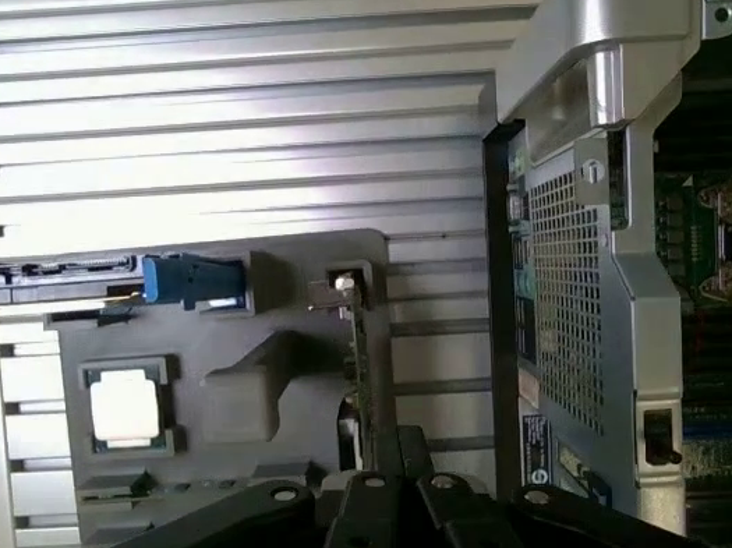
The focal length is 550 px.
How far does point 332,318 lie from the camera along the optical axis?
0.36 meters

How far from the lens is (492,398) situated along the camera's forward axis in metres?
0.35

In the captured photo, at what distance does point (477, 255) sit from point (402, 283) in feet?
0.17

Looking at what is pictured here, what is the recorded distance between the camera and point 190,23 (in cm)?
35.7

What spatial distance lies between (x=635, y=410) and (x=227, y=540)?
157mm

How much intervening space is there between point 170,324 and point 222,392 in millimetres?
158

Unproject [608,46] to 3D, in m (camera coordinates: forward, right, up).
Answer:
(0.194, 0.084, 0.079)

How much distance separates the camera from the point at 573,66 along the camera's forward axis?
21.0cm

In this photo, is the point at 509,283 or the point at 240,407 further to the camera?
the point at 509,283

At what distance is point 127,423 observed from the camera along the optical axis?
13.40 inches

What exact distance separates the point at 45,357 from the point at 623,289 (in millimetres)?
352

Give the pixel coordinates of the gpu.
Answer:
(359,349)

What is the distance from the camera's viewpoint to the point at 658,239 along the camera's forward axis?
340mm

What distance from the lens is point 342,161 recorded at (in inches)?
14.24

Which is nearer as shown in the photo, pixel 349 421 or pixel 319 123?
pixel 349 421

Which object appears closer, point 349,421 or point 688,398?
point 349,421

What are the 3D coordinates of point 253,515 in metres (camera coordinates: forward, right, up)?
(0.095, -0.020, -0.043)

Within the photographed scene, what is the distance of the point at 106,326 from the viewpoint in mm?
354
